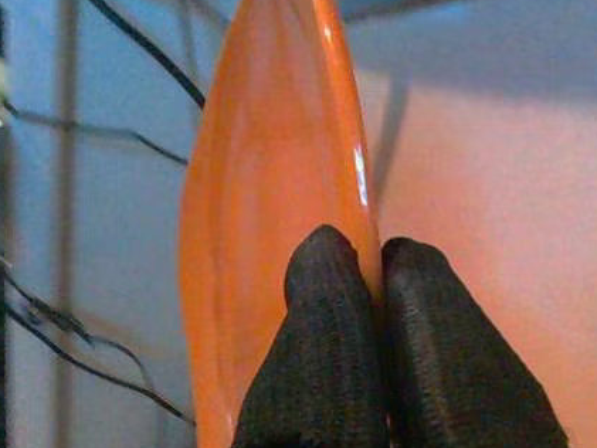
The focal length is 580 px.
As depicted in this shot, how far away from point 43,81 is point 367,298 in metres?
0.44

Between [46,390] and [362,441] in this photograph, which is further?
[46,390]

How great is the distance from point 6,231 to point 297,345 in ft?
1.52

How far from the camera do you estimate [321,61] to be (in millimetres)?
105

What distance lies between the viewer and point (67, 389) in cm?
54.1

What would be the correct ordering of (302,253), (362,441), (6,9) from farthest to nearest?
(6,9)
(302,253)
(362,441)

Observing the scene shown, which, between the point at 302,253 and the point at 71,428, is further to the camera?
the point at 71,428

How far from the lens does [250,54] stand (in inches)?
7.57

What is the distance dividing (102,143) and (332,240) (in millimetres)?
422

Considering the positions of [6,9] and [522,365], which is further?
[6,9]

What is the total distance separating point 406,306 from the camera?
0.07m

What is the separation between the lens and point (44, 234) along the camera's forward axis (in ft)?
1.58

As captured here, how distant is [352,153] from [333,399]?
46mm

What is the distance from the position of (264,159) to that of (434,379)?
0.467 feet

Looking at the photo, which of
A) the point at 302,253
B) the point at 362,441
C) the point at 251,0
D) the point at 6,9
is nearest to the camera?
the point at 362,441

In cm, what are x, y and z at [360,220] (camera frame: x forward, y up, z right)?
(9.3, 0.0, 1.0)

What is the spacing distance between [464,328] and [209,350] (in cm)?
21.6

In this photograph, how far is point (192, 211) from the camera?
0.932 ft

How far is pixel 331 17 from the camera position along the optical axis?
0.10m

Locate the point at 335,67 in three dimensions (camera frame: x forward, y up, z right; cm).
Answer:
(10.1, 2.7, 0.6)

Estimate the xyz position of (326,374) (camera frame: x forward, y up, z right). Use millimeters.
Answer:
(64, -17, 3)

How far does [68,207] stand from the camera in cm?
48.4

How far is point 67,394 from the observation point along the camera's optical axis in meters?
0.54
